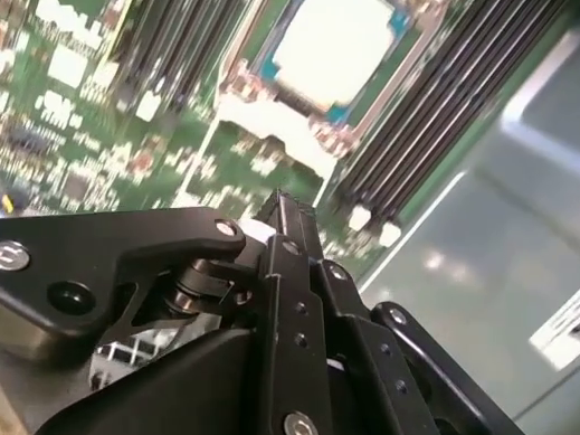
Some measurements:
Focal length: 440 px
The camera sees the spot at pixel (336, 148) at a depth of 22.0 centimetres.
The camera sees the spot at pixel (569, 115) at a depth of 19.5 centimetres.
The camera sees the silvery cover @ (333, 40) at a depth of 19.7 centimetres.
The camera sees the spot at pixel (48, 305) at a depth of 6.2 centimetres.
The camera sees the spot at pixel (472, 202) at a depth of 21.6 centimetres.
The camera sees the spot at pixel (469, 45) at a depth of 20.9 centimetres.
